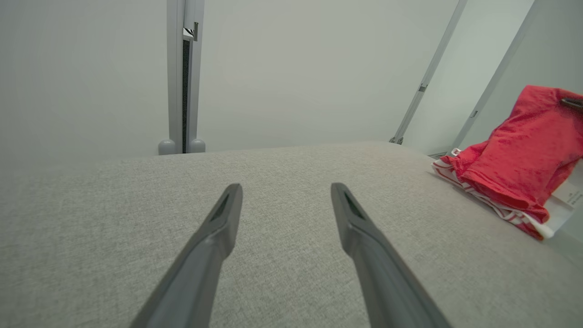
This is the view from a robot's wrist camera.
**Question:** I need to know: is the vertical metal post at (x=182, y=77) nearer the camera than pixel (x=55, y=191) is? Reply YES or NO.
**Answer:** NO

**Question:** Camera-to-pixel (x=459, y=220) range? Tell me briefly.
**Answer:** Around 0.271 m.

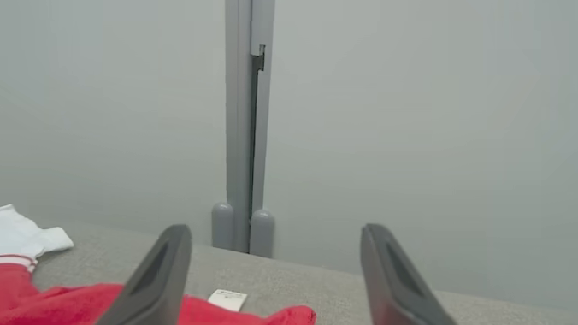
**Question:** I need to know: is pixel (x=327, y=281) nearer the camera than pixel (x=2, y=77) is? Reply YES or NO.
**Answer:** YES

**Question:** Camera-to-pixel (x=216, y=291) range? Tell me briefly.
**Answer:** Around 0.326 m.

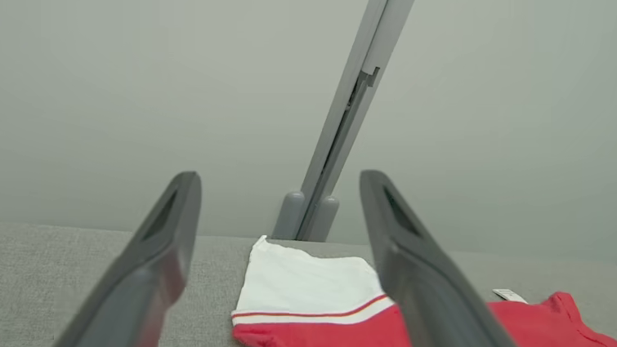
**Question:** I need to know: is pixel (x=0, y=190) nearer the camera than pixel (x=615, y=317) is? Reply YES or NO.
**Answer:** NO

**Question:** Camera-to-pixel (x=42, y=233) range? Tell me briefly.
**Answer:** Around 0.345 m.

